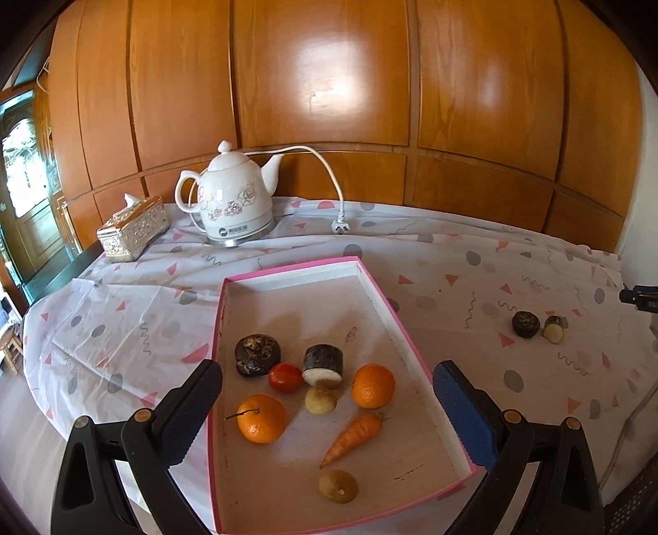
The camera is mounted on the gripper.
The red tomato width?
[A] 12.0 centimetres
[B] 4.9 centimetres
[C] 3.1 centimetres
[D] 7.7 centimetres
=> [C]
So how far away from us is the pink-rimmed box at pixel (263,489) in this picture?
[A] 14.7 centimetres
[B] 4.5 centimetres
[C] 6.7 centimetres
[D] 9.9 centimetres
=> [A]
